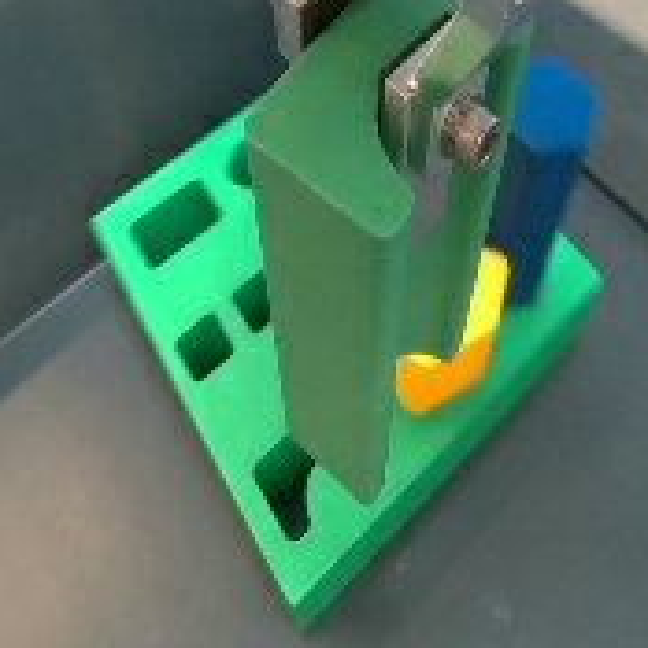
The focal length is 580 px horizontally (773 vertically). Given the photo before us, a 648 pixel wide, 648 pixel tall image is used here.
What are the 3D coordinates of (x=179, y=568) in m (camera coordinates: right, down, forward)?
(-0.082, 0.104, 0.335)

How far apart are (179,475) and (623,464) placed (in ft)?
0.89

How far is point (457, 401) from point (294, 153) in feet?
0.73

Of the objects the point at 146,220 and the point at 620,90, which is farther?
the point at 620,90

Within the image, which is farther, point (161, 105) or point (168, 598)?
point (161, 105)

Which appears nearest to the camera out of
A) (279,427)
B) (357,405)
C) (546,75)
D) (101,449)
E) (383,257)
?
(383,257)

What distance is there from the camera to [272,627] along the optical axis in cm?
32.0

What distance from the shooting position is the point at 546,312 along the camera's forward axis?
333 millimetres

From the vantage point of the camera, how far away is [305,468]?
1.137ft

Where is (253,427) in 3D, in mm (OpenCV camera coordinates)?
(-37, 41, 313)

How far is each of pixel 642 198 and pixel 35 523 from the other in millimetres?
437

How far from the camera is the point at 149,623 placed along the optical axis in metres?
0.32

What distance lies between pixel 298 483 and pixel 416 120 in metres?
0.26

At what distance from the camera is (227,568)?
0.33 m

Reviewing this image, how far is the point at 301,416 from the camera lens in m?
0.17

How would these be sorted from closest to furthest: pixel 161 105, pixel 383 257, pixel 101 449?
pixel 383 257
pixel 101 449
pixel 161 105

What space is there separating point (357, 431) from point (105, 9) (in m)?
0.30

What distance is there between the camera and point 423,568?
0.33 metres

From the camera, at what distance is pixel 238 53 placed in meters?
0.43

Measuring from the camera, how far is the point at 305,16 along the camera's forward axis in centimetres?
12.7

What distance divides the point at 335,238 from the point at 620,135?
1.257 feet

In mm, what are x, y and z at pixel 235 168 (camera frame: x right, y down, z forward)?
(-62, -82, 402)
